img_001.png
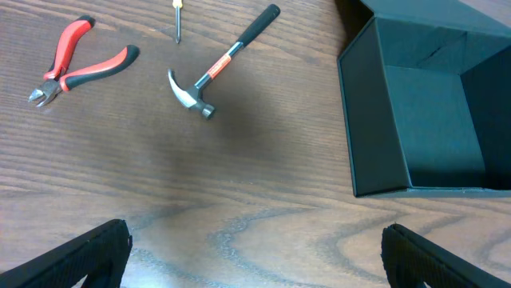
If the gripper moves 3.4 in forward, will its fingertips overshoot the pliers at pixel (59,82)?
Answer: No.
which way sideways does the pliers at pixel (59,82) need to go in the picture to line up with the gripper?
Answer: right
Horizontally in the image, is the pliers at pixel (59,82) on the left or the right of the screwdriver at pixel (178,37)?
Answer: left
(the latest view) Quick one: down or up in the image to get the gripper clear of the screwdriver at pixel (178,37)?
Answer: down
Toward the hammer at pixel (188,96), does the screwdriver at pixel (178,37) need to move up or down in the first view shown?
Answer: down
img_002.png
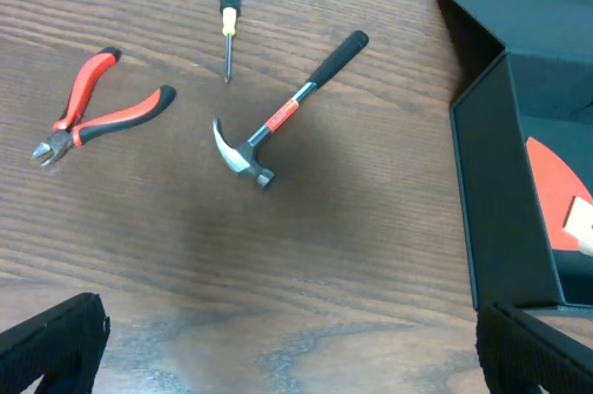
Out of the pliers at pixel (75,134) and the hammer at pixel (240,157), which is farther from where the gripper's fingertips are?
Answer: pliers
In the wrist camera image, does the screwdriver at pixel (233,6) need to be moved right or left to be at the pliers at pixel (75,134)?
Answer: left
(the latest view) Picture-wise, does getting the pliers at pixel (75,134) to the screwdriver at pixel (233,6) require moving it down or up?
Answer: up
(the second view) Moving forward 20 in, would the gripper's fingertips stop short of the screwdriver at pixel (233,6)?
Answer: No.
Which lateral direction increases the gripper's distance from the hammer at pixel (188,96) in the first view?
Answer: right
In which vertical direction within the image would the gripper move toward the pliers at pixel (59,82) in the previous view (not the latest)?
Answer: up
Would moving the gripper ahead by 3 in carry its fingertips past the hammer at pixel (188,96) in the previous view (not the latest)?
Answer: No.
